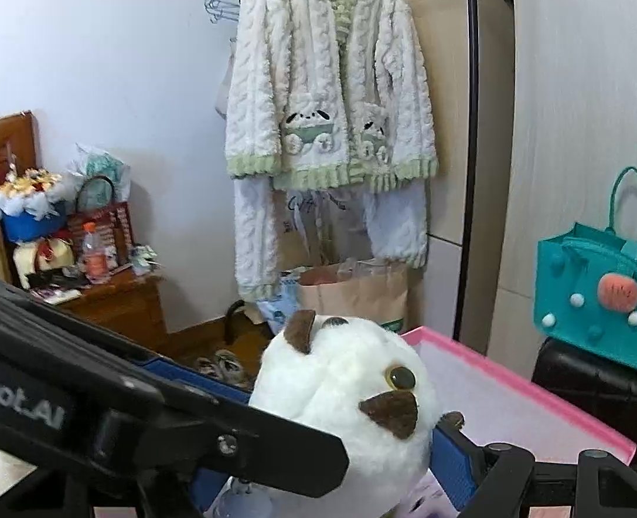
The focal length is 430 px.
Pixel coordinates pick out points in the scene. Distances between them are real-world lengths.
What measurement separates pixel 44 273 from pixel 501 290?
128.2 cm

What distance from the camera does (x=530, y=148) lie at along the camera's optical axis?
913 millimetres

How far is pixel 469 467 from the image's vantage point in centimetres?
10.1

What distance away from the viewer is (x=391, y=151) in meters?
1.176

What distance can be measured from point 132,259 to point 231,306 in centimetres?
59.7

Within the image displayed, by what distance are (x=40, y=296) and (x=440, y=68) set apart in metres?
1.271

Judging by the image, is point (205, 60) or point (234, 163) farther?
point (205, 60)

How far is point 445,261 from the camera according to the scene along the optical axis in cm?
132.4

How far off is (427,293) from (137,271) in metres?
0.914

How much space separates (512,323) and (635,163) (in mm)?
524

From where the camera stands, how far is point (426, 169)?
3.722 ft

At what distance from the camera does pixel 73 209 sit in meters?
1.239

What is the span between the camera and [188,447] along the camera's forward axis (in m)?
0.075

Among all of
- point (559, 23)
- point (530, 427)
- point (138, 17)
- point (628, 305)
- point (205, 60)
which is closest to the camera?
point (530, 427)

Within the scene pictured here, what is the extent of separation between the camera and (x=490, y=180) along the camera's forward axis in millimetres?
1171

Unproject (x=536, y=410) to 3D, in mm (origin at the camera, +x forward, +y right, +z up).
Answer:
(276, 159, -105)

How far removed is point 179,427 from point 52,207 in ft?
4.328

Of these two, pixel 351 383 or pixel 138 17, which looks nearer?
pixel 351 383

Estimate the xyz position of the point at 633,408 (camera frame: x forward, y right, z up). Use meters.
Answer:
(0.621, 0.586, -0.250)

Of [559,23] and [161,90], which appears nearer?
[559,23]

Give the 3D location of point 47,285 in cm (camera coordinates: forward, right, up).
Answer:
(110.4, -79.1, -4.7)

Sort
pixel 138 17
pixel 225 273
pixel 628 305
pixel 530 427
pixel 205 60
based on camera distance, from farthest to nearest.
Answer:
pixel 225 273 > pixel 205 60 > pixel 138 17 > pixel 628 305 > pixel 530 427

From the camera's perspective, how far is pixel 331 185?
1056 mm
